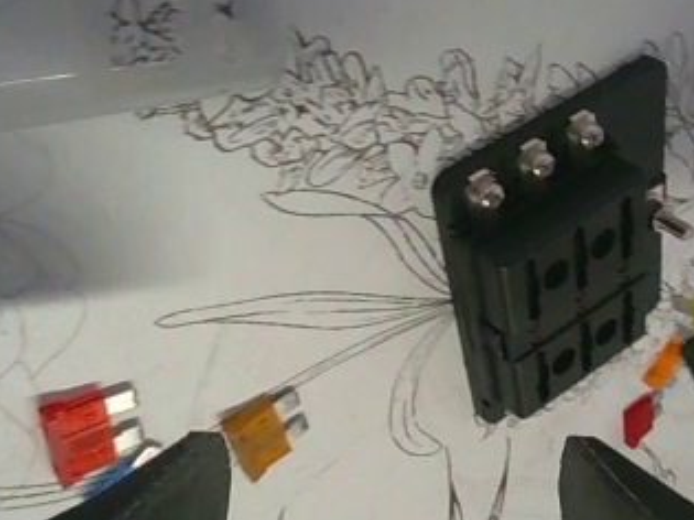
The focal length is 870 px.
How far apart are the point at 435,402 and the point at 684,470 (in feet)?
0.554

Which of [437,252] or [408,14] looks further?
[437,252]

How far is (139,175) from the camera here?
0.158m

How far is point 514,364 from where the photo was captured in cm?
21.1

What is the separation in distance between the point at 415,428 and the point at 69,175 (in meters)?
0.122

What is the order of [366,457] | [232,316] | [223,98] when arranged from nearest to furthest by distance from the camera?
[223,98]
[232,316]
[366,457]

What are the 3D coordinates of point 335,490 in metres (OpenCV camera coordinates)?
(-0.003, 0.062, 0.229)

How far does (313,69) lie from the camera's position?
168mm

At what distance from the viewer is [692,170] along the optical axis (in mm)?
249

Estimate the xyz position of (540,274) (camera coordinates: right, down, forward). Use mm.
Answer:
(45, 3, 199)

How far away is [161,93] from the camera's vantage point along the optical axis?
0.505 ft

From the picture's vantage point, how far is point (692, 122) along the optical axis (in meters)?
0.239

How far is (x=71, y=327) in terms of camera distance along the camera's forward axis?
164 mm

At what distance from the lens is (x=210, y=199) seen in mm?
168

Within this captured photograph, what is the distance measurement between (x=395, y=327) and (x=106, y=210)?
81mm

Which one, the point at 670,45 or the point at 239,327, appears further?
the point at 670,45

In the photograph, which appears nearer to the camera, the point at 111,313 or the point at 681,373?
the point at 111,313

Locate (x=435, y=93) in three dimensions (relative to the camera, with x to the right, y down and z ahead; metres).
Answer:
(0.019, -0.035, 0.186)

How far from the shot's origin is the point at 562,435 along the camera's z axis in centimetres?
28.0

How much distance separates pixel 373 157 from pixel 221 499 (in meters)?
0.079

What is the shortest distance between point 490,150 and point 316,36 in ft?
0.175

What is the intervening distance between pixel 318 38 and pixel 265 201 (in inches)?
1.29

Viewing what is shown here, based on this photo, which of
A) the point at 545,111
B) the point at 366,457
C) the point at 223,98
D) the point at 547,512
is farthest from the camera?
the point at 547,512
